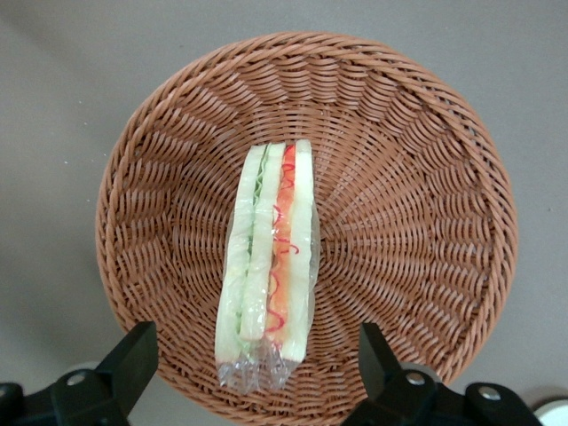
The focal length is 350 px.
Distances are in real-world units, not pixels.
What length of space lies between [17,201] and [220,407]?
0.253 metres

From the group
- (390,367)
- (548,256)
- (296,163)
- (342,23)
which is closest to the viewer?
(390,367)

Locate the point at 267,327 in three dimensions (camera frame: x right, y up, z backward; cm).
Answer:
(-1.0, -5.7, -17.9)

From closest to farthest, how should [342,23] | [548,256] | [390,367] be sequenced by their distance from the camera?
1. [390,367]
2. [342,23]
3. [548,256]

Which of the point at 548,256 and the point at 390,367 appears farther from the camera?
the point at 548,256

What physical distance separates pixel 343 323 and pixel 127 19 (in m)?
0.302

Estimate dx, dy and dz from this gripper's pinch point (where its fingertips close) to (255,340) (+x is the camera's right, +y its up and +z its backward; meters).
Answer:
(-0.004, -0.011, -0.013)

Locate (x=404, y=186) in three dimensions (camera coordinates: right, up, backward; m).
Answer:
(0.092, 0.024, -0.269)

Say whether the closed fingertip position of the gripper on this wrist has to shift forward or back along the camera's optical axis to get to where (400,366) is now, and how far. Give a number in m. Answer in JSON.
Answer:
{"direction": "back", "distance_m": 0.048}

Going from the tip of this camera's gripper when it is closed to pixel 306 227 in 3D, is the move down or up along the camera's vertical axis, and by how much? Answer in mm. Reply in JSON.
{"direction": "up", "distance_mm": 46}

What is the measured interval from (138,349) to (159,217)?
0.168 meters

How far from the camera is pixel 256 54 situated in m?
0.215

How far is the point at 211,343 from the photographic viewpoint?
0.297 m

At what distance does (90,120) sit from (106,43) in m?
0.063

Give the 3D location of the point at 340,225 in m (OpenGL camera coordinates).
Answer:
(0.043, -0.007, -0.276)

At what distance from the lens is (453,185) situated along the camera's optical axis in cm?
24.7

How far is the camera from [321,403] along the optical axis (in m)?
0.277

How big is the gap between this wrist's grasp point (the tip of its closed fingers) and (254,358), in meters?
0.024

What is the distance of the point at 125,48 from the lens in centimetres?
27.3

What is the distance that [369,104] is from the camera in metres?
0.245

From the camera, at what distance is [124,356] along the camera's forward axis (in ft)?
0.391

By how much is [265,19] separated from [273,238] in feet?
0.571

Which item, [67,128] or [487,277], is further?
[67,128]

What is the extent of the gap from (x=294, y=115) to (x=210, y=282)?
0.154 m

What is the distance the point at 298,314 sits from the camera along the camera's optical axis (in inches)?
7.25

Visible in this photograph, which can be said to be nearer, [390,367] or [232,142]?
[390,367]

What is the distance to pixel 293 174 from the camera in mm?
229
